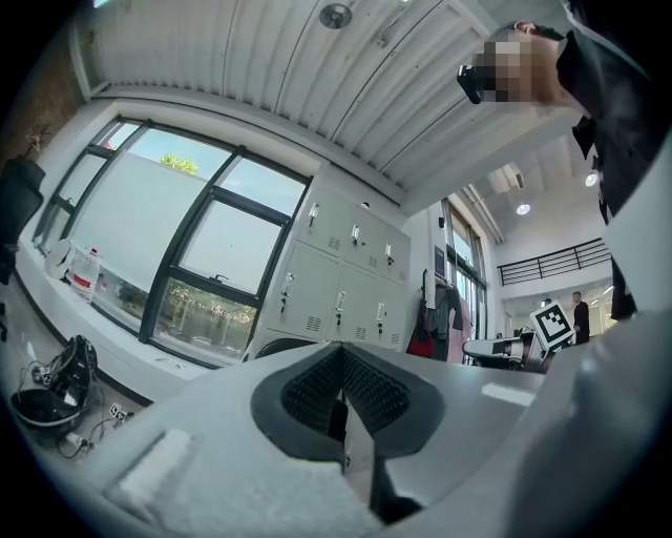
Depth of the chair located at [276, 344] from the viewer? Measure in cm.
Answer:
approximately 60.2 cm
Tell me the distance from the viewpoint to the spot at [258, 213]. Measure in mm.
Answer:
approximately 1413 mm
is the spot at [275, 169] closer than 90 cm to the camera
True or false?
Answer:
false
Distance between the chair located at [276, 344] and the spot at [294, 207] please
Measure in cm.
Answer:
approximately 144.6 cm
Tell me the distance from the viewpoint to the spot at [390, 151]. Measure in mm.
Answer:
approximately 1566 mm
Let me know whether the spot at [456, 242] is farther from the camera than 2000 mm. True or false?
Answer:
true
